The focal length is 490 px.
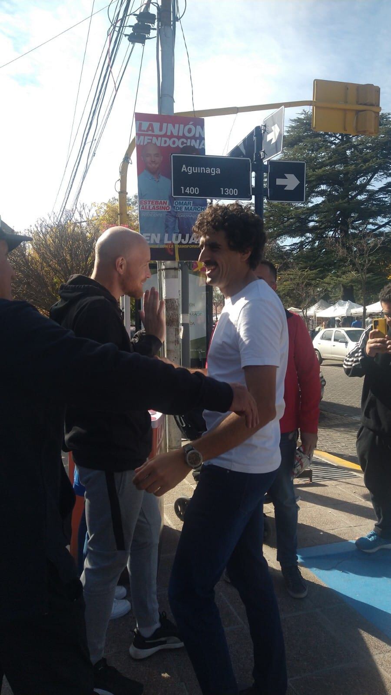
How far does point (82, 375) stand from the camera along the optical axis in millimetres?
1261

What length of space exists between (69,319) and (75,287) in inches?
7.0

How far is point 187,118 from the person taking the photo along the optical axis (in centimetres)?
555

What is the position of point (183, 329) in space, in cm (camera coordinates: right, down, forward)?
(-15, -23, 619)

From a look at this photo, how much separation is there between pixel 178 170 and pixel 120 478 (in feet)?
11.5

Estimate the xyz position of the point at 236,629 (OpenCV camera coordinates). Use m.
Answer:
(0.22, 1.54, 2.68)

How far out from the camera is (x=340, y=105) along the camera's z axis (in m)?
7.54

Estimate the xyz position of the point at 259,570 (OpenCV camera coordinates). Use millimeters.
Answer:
(260, 910, 2008)

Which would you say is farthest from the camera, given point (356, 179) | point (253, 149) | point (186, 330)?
point (356, 179)

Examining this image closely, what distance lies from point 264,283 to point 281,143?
11.3 feet

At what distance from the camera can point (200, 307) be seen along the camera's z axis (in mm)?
8711

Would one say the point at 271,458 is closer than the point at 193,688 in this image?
Yes

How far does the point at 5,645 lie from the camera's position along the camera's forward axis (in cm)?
130

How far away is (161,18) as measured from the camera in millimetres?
6605

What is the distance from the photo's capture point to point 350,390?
13.6 metres

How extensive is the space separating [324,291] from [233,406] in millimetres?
42877

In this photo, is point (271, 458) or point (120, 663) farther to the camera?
point (120, 663)

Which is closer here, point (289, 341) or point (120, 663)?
point (120, 663)

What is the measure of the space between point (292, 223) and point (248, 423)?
4324 cm

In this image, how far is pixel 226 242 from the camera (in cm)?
199

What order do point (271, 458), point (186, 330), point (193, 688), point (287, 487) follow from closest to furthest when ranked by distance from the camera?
point (271, 458), point (193, 688), point (287, 487), point (186, 330)

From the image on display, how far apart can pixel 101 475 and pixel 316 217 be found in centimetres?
4384

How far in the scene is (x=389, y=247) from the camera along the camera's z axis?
125 ft
